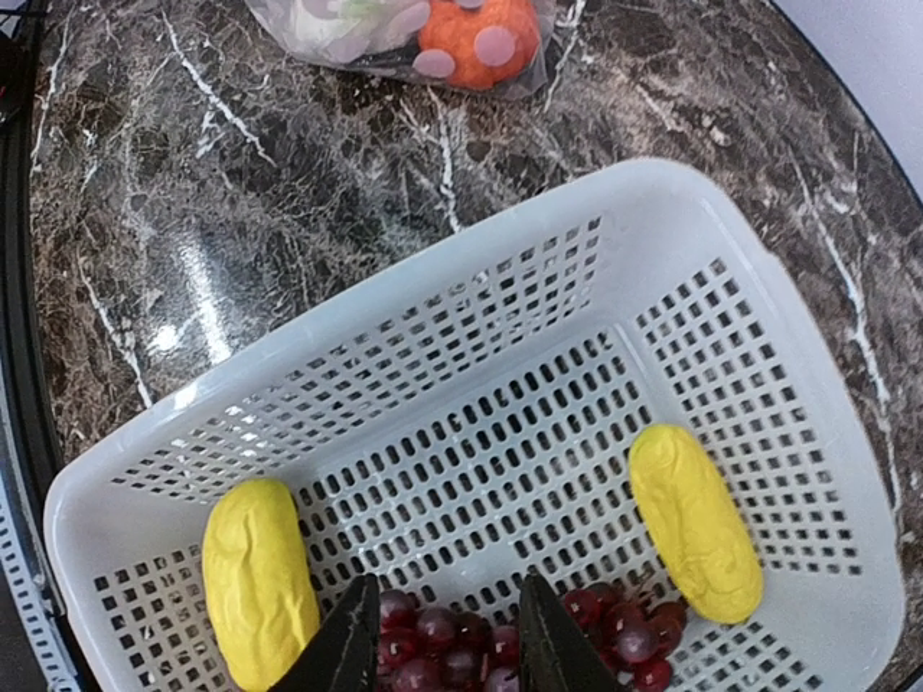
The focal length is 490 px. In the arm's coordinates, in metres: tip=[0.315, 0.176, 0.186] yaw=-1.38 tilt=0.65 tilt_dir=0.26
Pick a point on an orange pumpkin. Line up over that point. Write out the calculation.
Orange pumpkin: at (479, 46)
Where the gripper would land: (467, 504)
Error right in the image: about 0.012 m
Error up in the image: about 0.263 m
Image right, in the arm's axes = (cos(yaw), sin(yaw)) = (cos(-1.38), sin(-1.38)) = (0.190, -0.982)
Image up, in the arm's axes = (-sin(yaw), cos(yaw)) = (0.982, 0.190)
Move = error right * image right + error up * image up = 0.012 * (0.190, -0.982) + 0.263 * (0.982, 0.190) = (0.261, 0.038) m
New position = tip + move = (0.315, 0.176) + (0.261, 0.038) = (0.576, 0.214) m
Distance to move = sqrt(0.261^2 + 0.038^2) = 0.264 m
Lined up already (within 0.02 m)? 0.264 >= 0.02, so no
